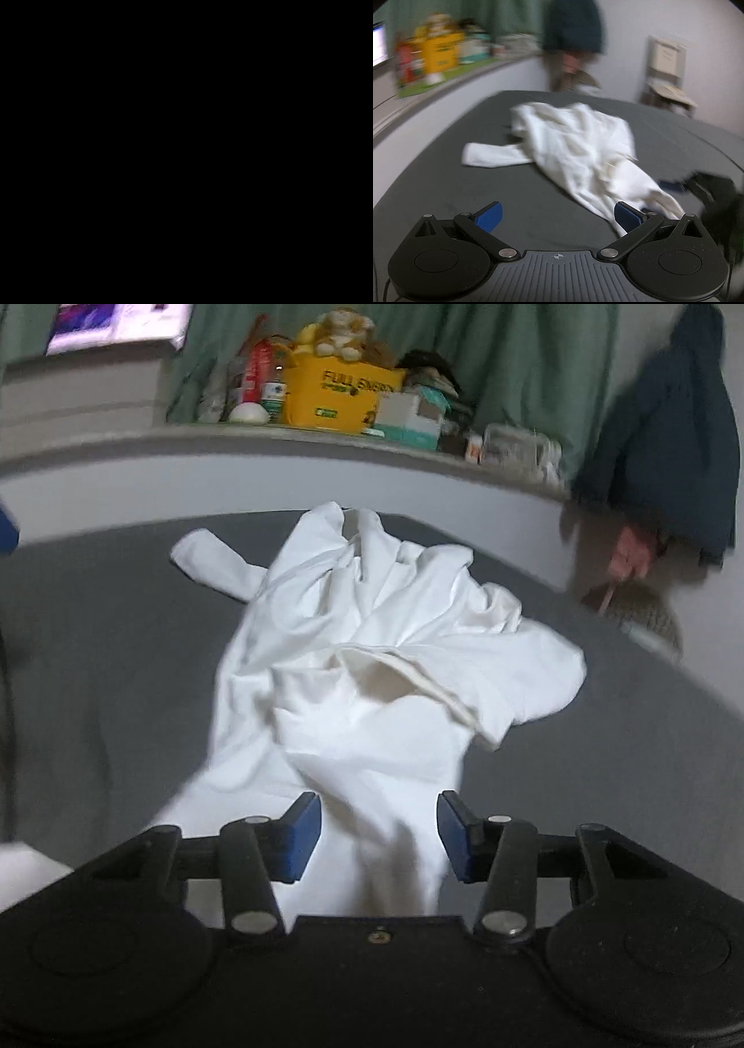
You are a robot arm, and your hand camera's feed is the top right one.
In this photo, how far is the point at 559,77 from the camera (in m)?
1.63

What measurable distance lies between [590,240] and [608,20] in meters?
1.84

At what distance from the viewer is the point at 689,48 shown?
3.857ft

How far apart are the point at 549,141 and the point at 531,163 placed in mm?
68

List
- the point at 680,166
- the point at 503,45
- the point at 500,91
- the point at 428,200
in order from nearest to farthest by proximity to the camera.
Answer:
the point at 428,200 → the point at 680,166 → the point at 500,91 → the point at 503,45

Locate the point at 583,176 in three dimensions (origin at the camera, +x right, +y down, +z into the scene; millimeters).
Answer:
(43, 25, 336)

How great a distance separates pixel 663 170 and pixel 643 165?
5.9 cm

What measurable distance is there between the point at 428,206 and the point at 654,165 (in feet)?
1.79

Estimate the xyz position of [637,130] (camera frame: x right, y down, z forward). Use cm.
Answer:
(25.4, -10.8, 54.2)

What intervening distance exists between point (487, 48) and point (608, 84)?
1.24 m

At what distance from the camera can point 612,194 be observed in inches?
12.28

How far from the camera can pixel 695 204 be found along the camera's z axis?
1.044 feet

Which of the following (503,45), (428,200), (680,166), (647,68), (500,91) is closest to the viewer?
(428,200)

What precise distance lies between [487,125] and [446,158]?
0.596ft

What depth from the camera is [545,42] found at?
114.9cm

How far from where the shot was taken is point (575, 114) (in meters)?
0.45

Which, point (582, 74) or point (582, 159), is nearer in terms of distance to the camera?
point (582, 159)

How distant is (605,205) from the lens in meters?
0.31

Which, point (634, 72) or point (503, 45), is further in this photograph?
point (634, 72)

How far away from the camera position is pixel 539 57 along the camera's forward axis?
129.1 cm

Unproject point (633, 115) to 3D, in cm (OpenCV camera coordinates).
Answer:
(28.5, -19.0, 63.4)

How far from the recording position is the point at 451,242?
6.2 centimetres

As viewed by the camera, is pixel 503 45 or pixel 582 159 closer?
pixel 582 159
